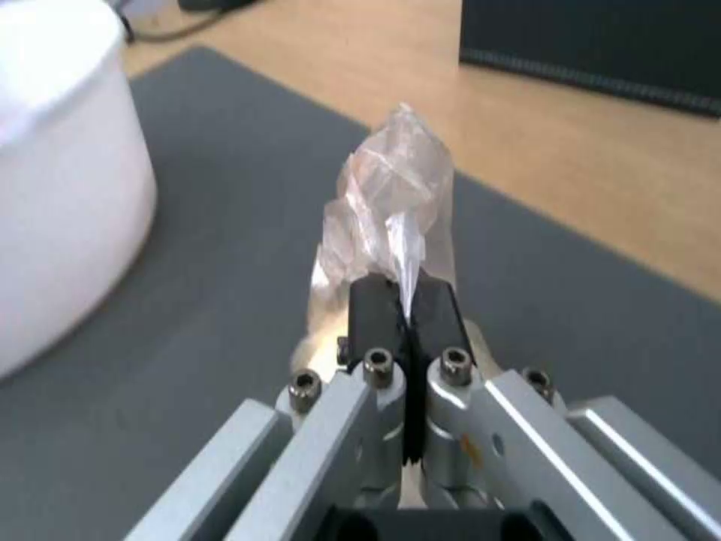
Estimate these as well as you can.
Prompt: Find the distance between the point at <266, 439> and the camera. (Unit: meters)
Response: Around 0.073 m.

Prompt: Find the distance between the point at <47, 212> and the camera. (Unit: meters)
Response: Around 0.180 m.

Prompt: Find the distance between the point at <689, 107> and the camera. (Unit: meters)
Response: Around 0.256 m.

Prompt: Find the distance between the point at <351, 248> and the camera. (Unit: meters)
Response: Around 0.133 m.

